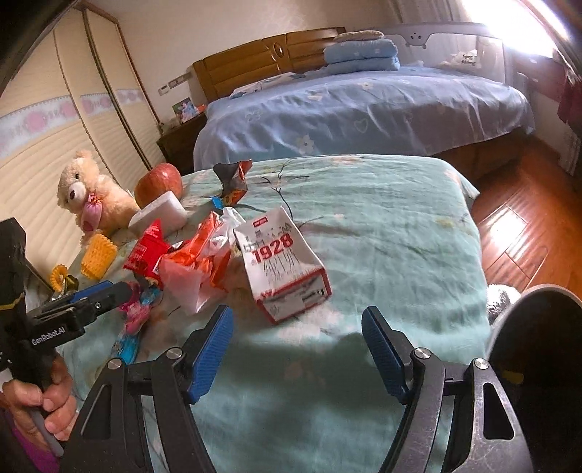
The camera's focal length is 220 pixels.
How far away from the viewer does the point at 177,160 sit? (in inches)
Approx. 69.9 in
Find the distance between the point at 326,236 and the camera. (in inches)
Approx. 7.4 in
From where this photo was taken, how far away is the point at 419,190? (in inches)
Approx. 7.6 in
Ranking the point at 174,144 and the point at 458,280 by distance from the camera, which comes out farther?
The point at 174,144
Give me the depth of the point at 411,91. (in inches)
Approx. 17.2 in
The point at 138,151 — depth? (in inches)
Approx. 50.1 in
